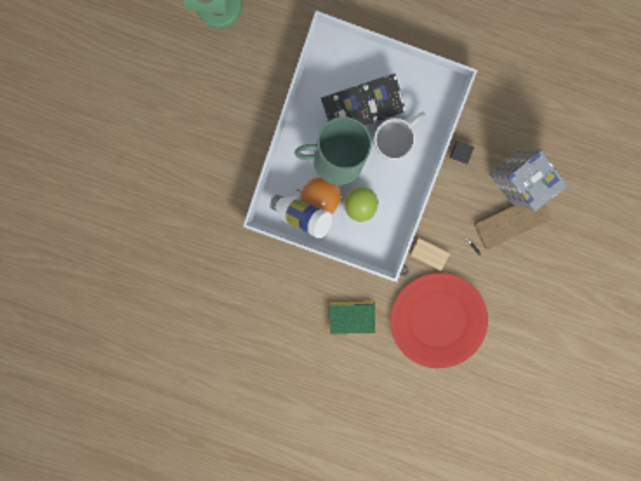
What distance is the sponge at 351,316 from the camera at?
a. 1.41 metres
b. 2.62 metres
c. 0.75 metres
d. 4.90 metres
a
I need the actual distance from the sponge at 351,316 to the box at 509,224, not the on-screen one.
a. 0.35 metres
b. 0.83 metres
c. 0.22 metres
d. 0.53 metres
a
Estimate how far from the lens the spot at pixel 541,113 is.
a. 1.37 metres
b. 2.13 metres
a
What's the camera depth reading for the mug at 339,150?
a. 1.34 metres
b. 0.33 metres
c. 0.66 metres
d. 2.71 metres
a
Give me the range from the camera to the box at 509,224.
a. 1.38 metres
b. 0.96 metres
a
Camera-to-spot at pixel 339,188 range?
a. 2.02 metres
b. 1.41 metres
b
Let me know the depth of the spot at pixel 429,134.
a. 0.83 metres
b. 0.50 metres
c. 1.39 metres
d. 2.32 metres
c
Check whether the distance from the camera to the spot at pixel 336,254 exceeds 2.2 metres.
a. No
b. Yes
a
